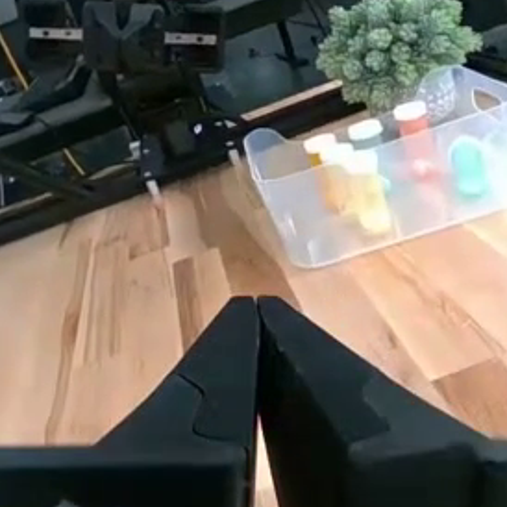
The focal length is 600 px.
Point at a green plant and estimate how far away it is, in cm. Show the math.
Position in the image: (400, 37)
Opposite edges: (328, 77), (455, 1)
Size in pixels = sqrt((455 - 328)^2 + (77 - 1)^2) = 148 px
Actual size ≈ 14.0 cm
Depth = focal length * actual size / size in pixels = 600 * 14.0 / 148 = 56.8 cm
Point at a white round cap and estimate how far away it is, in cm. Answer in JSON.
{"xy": [367, 130], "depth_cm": 49.5}
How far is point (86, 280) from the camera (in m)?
0.57
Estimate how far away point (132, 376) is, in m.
0.41
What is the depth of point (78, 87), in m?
1.19
